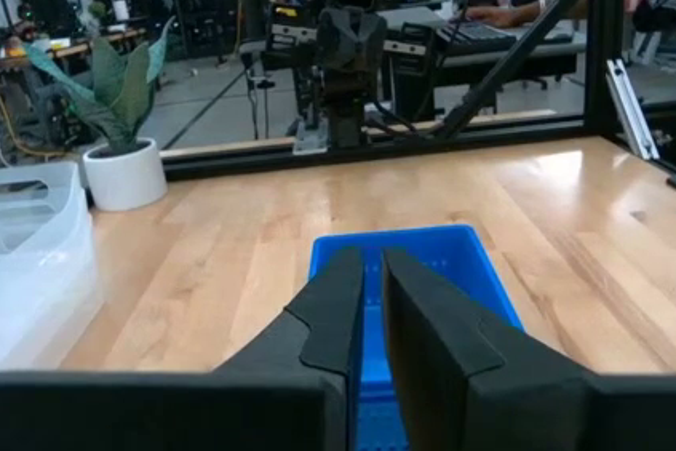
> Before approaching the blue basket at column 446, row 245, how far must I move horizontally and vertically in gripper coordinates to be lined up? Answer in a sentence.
The gripper should go 7.8 centimeters to the right and 11.0 centimeters down.
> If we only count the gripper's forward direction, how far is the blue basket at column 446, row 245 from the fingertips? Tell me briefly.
Estimated 23.2 centimeters.
